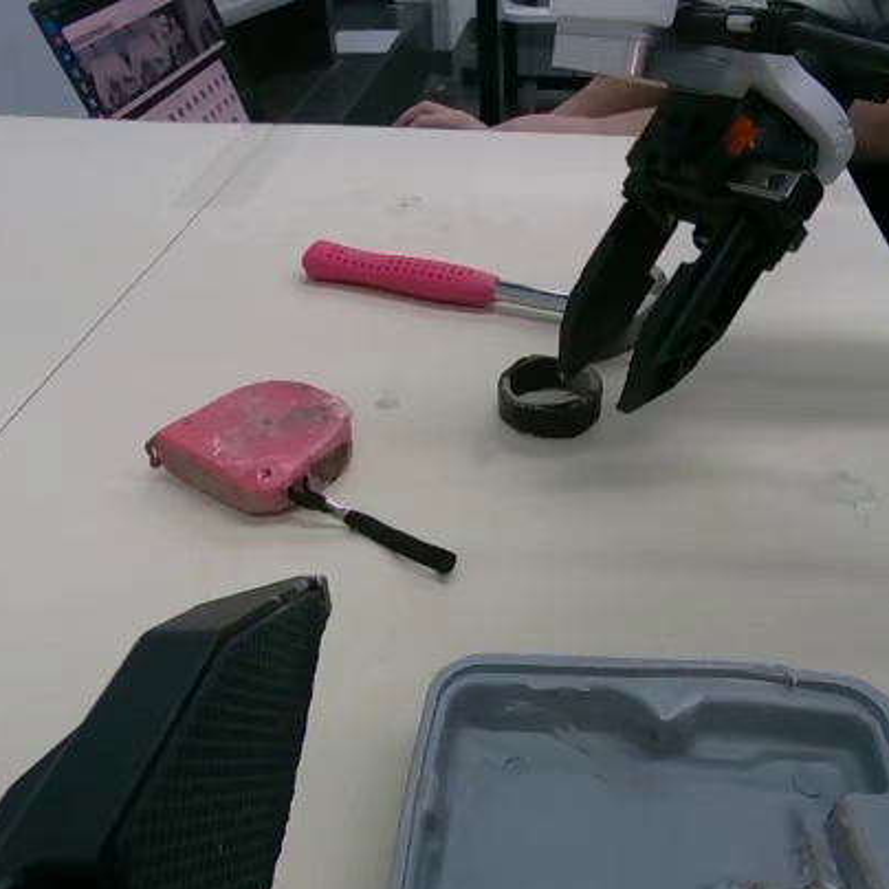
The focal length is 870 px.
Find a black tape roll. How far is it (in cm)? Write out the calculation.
Position in the image: (566, 408)
Endpoints: (498, 397), (601, 397)
Apparent span = 601 − 498 = 103 px
Actual span ≈ 4.1 cm
Distance from the camera = focal length × actual span ÷ apparent span = 870 × 4.1 ÷ 103 = 34.6 cm
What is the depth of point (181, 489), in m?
0.33
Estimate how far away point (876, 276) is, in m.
0.57
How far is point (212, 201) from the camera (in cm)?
53.8
